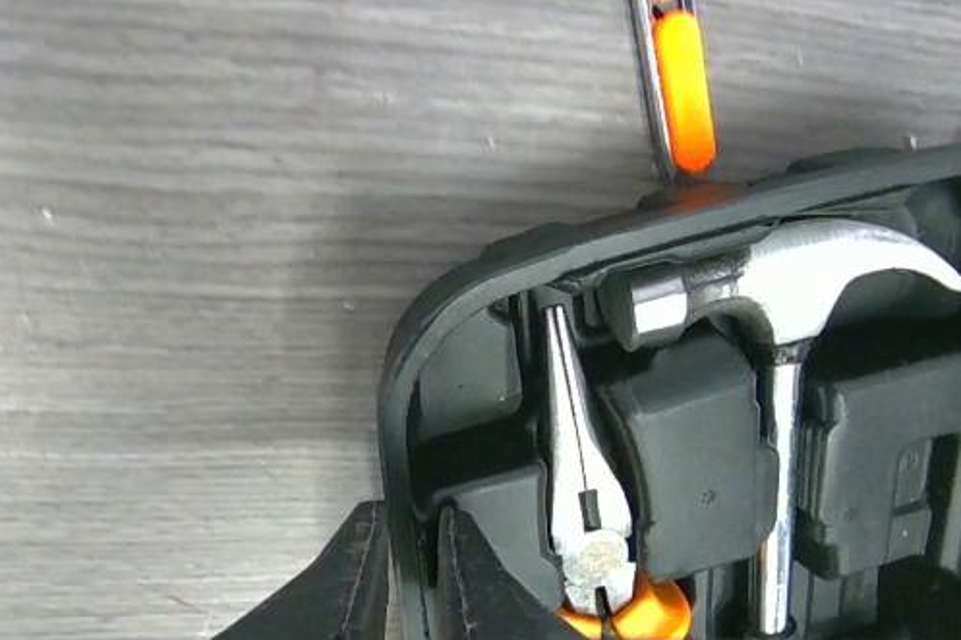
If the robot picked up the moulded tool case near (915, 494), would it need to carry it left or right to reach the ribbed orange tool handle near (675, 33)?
Left
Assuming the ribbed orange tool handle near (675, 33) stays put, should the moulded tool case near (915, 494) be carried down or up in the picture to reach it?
Up
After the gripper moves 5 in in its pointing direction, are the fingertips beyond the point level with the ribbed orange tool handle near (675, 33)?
Yes
